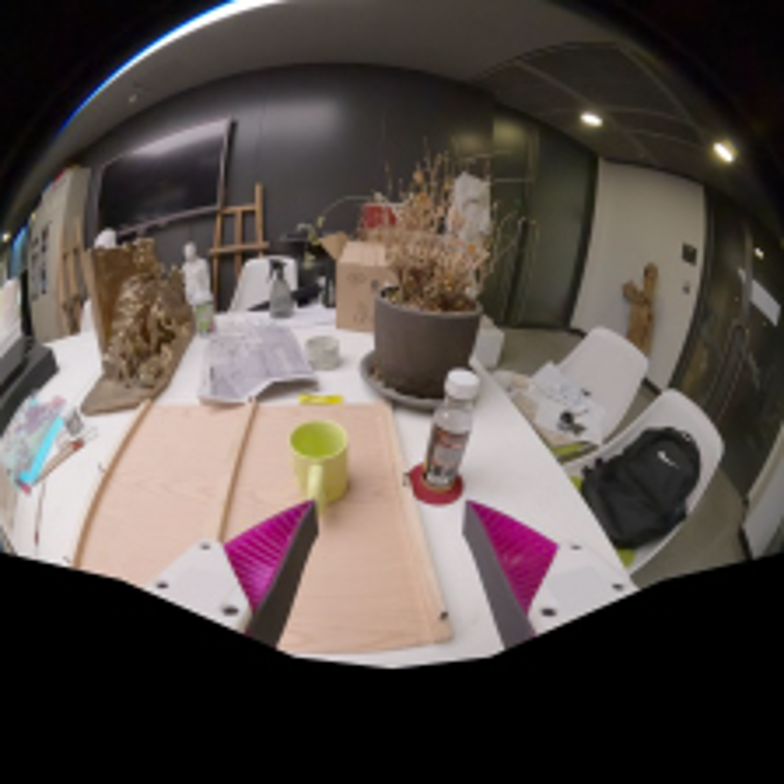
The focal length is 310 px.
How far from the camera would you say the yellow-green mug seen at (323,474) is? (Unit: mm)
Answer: 359 mm.
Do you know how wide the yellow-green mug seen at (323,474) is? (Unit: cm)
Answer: 6.3 cm.
